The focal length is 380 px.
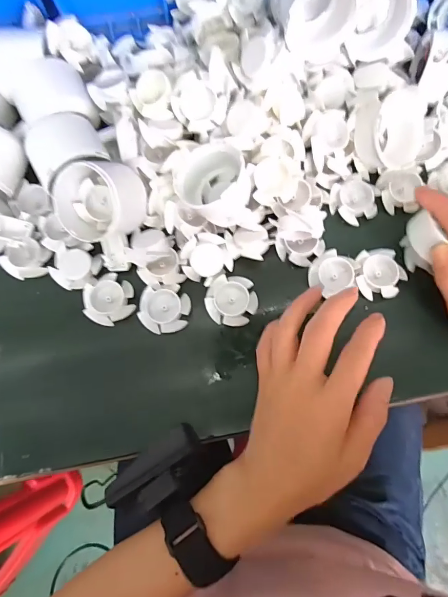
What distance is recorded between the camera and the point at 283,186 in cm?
30.3

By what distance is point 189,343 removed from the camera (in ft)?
1.096

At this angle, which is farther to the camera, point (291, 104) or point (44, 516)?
point (44, 516)

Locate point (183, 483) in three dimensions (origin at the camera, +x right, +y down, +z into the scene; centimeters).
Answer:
(-2.7, 12.6, 25.7)

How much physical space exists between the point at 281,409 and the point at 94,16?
359 mm

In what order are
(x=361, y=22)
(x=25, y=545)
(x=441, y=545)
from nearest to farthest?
1. (x=361, y=22)
2. (x=25, y=545)
3. (x=441, y=545)

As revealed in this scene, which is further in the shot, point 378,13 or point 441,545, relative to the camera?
point 441,545

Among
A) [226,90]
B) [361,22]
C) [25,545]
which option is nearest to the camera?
[226,90]

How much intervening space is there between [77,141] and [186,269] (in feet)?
0.447

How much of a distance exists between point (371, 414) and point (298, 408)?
5.0cm

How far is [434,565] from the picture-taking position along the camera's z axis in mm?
922

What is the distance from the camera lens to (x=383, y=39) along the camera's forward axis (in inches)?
12.21

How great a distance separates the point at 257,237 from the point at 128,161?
0.388 ft

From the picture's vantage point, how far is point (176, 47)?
1.056 ft

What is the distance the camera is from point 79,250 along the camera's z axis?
1.053 feet

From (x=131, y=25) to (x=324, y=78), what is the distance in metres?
0.178

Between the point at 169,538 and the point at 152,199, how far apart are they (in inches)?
9.62

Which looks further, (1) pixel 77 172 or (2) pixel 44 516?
(2) pixel 44 516

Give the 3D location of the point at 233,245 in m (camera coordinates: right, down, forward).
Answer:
(0.008, -0.043, 0.307)

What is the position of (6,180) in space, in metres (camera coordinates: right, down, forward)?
(-0.179, -0.097, 0.311)

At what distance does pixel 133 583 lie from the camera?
24.7cm

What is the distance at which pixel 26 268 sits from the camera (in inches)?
12.40

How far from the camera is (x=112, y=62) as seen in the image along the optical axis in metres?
0.332
